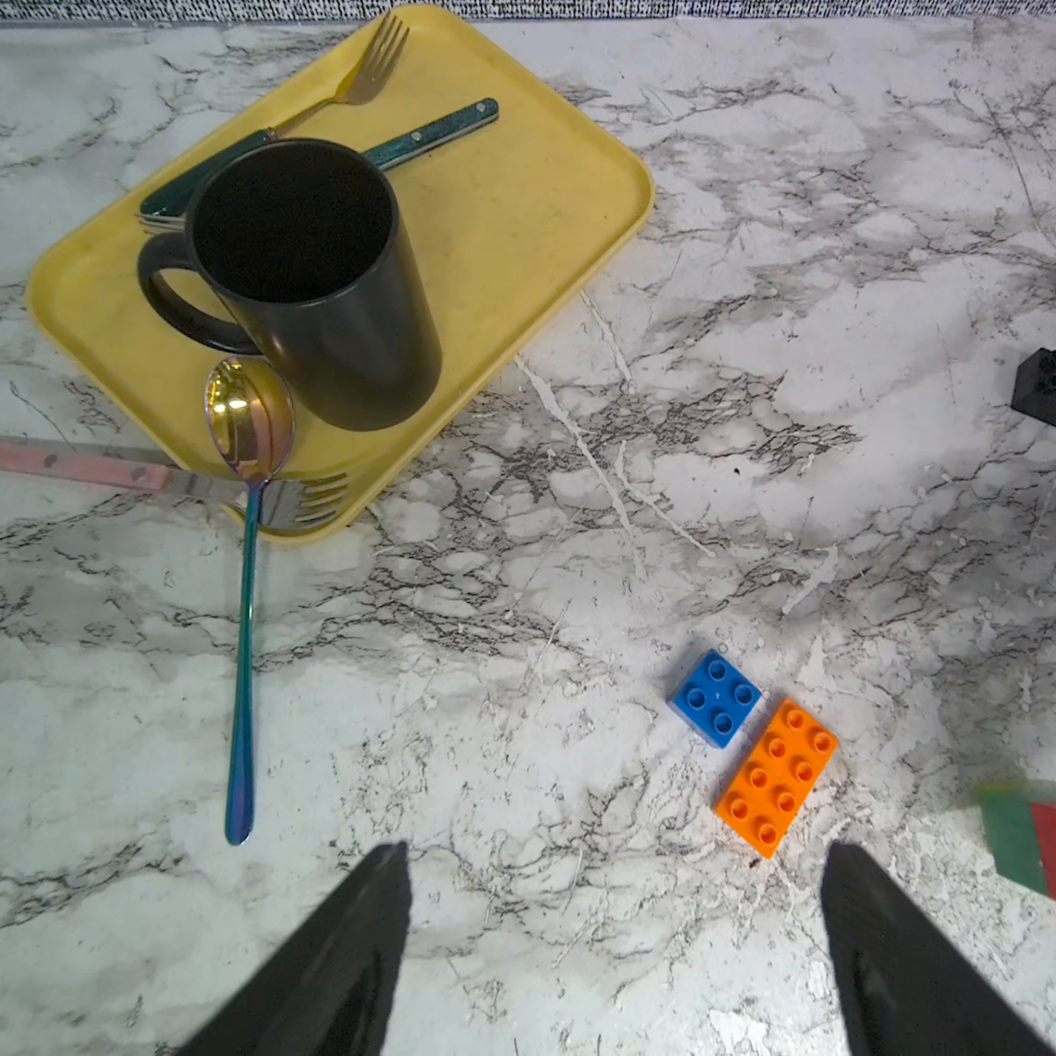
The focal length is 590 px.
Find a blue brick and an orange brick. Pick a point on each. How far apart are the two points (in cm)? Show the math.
Blue brick: at (715, 697), depth ≈ 27.4 cm
Orange brick: at (777, 777), depth ≈ 27.5 cm
Gap across the image ≈ 4.6 cm
Depth gap = 27.5 - 27.4 = 0.1 cm
Distance = √(gap across the image² + depth gap²) = √(4.6² + 0.1²) = 4.6 cm
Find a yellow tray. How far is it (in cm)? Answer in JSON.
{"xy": [521, 209], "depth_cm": 35.1}
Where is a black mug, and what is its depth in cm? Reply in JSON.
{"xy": [310, 275], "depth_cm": 29.1}
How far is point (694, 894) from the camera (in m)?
0.268
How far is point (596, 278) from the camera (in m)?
0.347
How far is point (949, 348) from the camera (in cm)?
35.8
